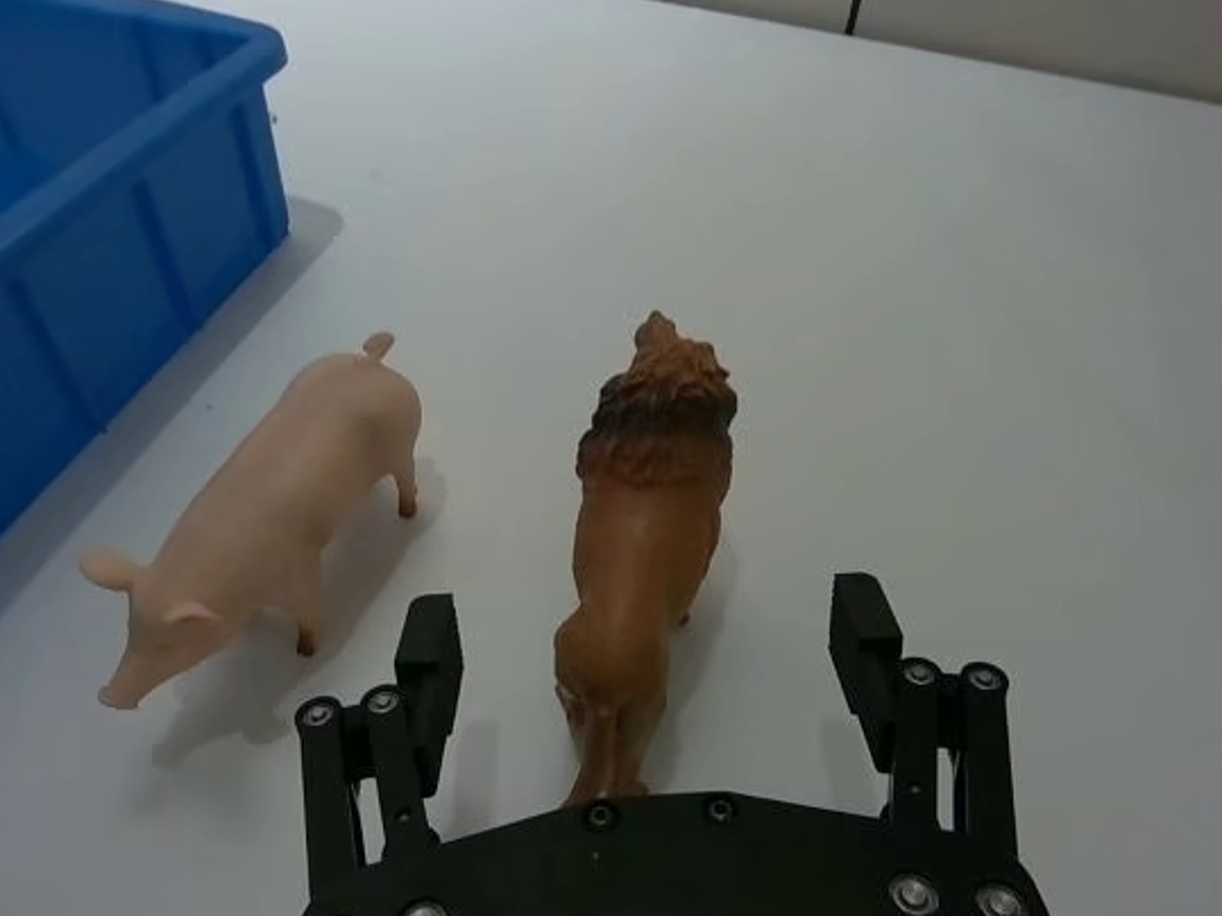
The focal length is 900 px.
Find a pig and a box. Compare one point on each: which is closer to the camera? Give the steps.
Pig: pixel (286, 520), depth ~ 18.6 cm
Box: pixel (105, 177), depth ~ 22.0 cm
Comparison: 18.6 < 22.0
Closer to the camera: pig
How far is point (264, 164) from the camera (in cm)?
28.9
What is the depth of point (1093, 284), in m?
0.333
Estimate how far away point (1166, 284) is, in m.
0.335
